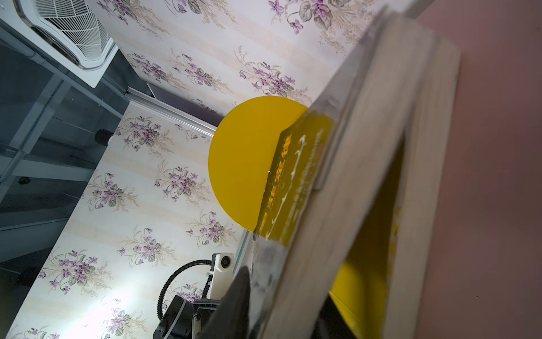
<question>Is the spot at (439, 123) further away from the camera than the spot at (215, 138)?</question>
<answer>no</answer>
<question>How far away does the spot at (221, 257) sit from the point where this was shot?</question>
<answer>approx. 386 millimeters</answer>
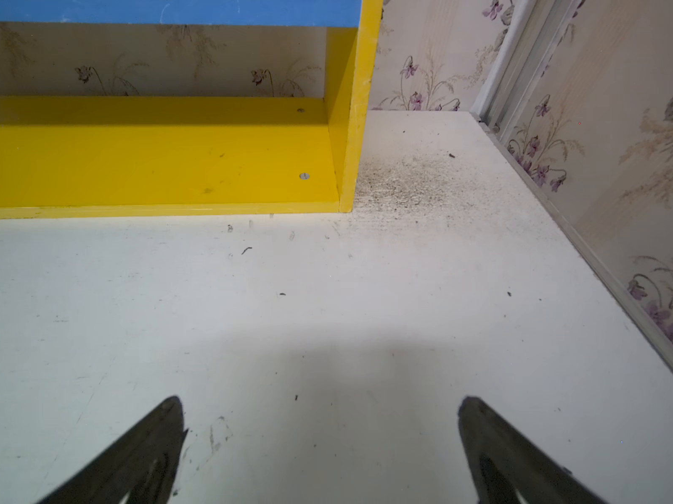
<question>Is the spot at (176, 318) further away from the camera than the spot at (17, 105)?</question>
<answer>no</answer>
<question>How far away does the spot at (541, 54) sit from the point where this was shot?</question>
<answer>approx. 374 millimeters</answer>
